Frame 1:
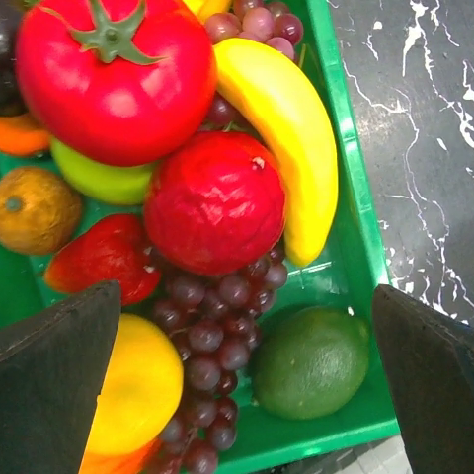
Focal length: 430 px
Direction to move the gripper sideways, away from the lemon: right.
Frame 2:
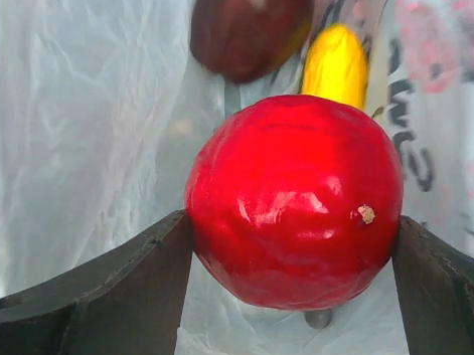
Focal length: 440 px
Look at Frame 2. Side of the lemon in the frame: right.
